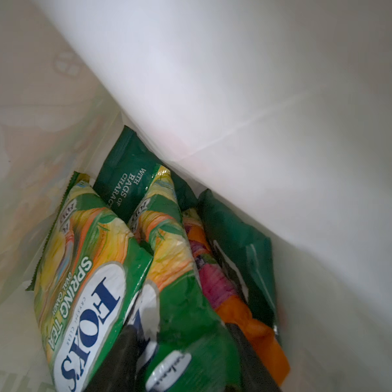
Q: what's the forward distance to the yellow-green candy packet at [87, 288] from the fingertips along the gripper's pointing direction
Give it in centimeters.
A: 3.8
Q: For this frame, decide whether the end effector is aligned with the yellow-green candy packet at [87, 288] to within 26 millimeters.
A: no
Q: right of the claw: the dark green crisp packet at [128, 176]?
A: no
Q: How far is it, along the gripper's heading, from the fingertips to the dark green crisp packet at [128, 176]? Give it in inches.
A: 5.7
